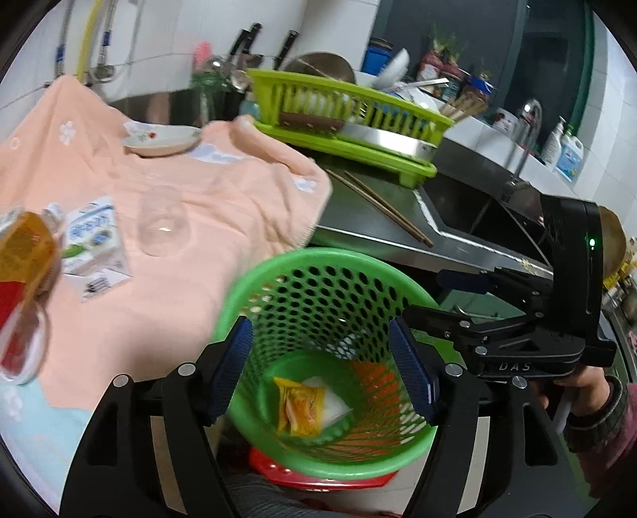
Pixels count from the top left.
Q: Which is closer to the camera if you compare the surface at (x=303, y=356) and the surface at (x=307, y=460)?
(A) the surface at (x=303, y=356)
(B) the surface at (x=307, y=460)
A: (B)
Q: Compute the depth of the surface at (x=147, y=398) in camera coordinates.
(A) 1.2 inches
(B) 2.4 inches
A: (B)
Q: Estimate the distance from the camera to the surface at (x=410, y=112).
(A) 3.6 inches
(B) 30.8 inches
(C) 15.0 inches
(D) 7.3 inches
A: (C)
